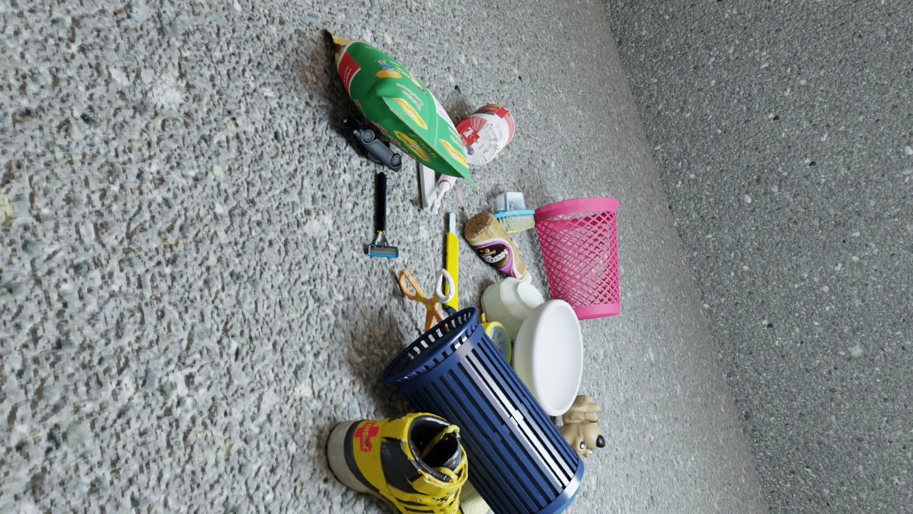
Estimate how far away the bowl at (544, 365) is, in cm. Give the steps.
Edges: (554, 299), (549, 416)
Real span across the line of sight ≈ 18.1 cm
Span in pixels = √((554 − 549)² + (416 − 299)²) = 117 px
Focal length ≈ 650 px
Distance = focal length × real span / span in pixels = 650 × 18.1 / 117 = 100.6 cm
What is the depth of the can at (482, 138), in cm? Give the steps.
Edges: (465, 151), (513, 119)
Real span across the line of sight ≈ 10.6 cm
Span in pixels = √((513 − 465)² + (151 − 119)²) = 58 px
Distance = focal length × real span / span in pixels = 650 × 10.6 / 58 = 118.8 cm
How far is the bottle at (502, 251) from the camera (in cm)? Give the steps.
Edges: (475, 214), (530, 282)
Real span across the line of sight ≈ 15.2 cm
Span in pixels = √((530 − 475)² + (282 − 214)²) = 87 px
Distance = focal length × real span / span in pixels = 650 × 15.2 / 87 = 113.6 cm
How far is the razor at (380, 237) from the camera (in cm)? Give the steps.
Edges: (385, 174), (375, 257)
Real span across the line of sight ≈ 11.4 cm
Span in pixels = √((385 − 375)² + (257 − 174)²) = 84 px
Distance = focal length × real span / span in pixels = 650 × 11.4 / 84 = 88.2 cm
